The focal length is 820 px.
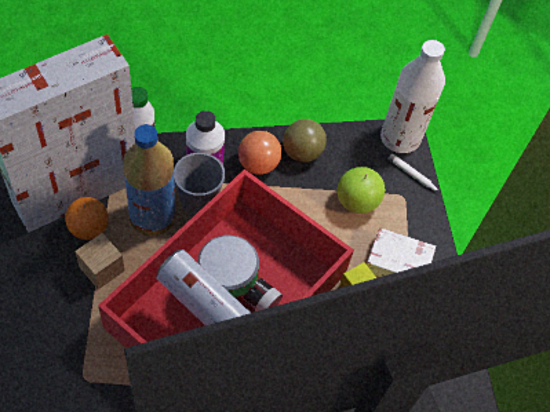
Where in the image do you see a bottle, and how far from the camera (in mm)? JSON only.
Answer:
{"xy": [149, 183], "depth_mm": 1102}

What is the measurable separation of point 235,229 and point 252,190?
6.6 centimetres

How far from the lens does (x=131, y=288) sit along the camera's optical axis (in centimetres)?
111.4

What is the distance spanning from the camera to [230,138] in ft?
4.368

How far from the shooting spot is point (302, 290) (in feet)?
3.911

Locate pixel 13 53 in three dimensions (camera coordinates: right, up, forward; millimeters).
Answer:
(-770, 454, 2369)

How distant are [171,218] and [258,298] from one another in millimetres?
187

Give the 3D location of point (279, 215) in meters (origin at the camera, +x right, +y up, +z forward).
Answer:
(0.005, -0.014, 1.217)

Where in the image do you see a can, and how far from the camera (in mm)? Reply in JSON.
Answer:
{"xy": [230, 263], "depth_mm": 1117}

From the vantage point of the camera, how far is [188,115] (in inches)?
90.49

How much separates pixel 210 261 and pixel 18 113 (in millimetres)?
322

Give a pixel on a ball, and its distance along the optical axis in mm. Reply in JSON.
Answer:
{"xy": [259, 152], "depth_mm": 1246}

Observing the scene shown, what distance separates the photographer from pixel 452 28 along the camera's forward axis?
2.549 m

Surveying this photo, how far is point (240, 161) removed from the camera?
1274 mm

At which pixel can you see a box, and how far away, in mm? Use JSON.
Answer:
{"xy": [61, 128], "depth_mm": 1065}

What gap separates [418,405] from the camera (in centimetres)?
110.8

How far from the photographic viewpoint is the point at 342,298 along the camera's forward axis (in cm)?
67.7
